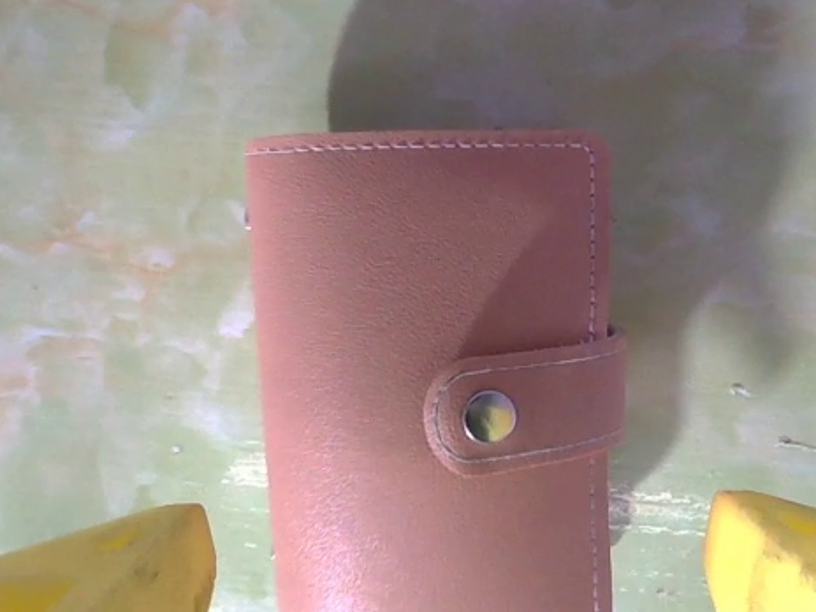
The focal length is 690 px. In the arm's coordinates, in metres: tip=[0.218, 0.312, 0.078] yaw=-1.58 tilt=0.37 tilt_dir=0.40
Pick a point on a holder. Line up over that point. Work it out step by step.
Holder: at (433, 389)
Spot straight below the gripper: (484, 448)
Error right in the image ≈ -0.009 m
Error up in the image ≈ 0.011 m
Image right, in the arm's axes = (cos(yaw), sin(yaw)) = (cos(-1.58), sin(-1.58)) = (-0.009, -1.000)
Image up, in the arm's axes = (-sin(yaw), cos(yaw)) = (1.000, -0.009)
Move = error right × image right + error up × image up = -0.009 × (-0.009, -1.000) + 0.011 × (1.000, -0.009) = (0.011, 0.009) m
Target = tip + move = (0.218, 0.312) + (0.011, 0.009) = (0.229, 0.321) m
Distance to move = √(0.011² + 0.009²) = 0.014 m
Lined up to begin with (within 0.02 m)? 0.014 < 0.02, so yes
